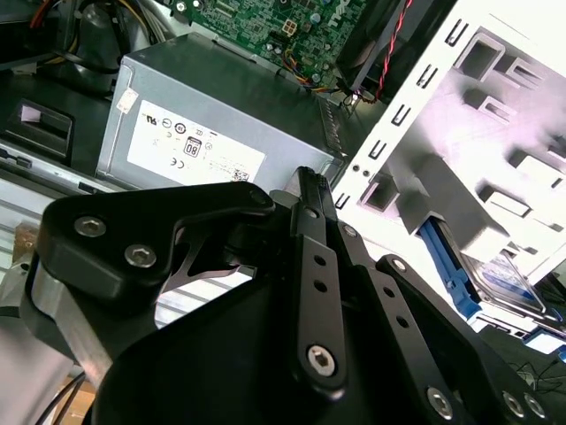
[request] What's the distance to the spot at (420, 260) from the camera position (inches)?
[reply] I'd estimate 17.9 inches.
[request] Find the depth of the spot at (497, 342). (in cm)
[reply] About 167.3 centimetres.
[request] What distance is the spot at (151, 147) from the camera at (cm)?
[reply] Somewhere near 21.4 centimetres.
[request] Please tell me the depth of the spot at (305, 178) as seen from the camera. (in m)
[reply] About 0.154 metres.
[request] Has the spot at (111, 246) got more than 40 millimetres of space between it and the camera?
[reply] Yes
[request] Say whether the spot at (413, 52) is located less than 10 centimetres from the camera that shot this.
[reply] No
